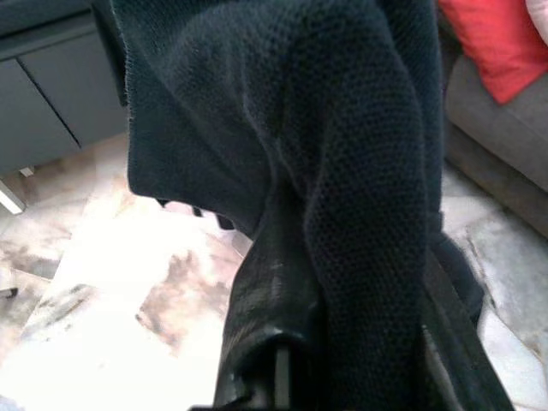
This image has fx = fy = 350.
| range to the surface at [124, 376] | 32 in |
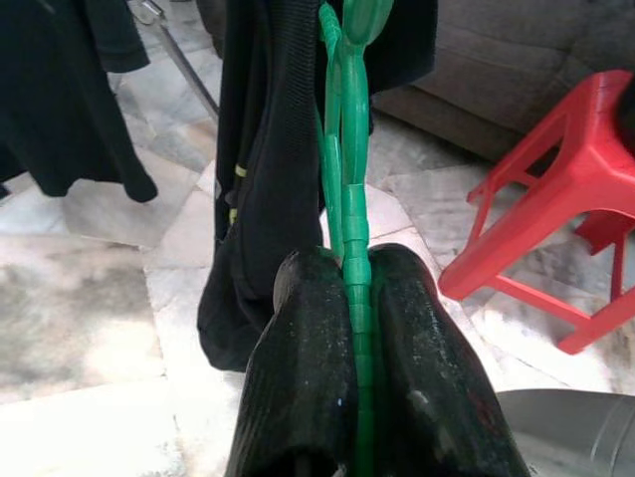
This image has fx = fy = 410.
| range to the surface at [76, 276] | 32 in |
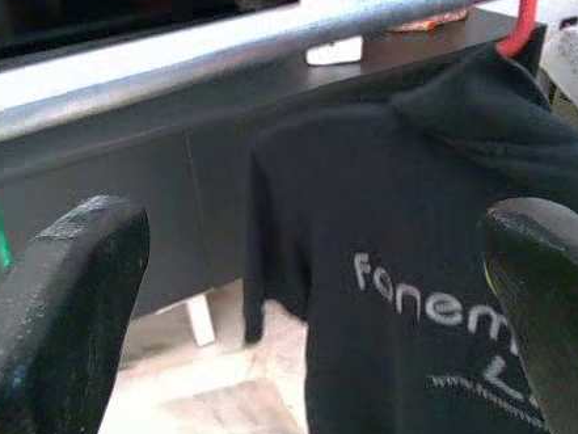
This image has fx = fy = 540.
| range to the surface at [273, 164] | 16 in |
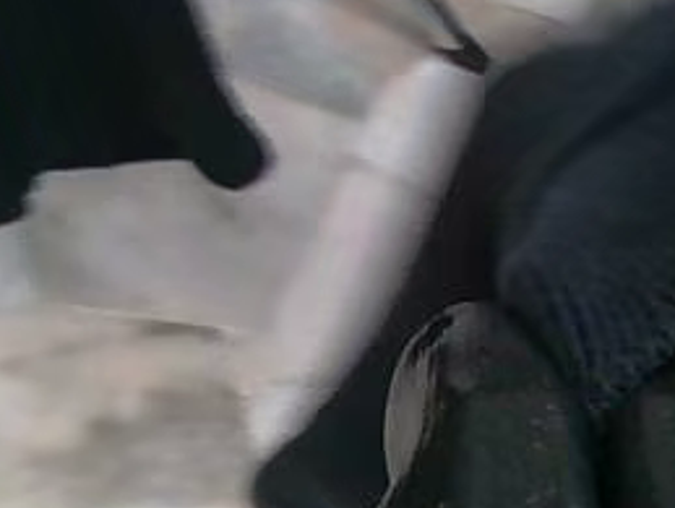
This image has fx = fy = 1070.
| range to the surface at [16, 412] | 34 in |
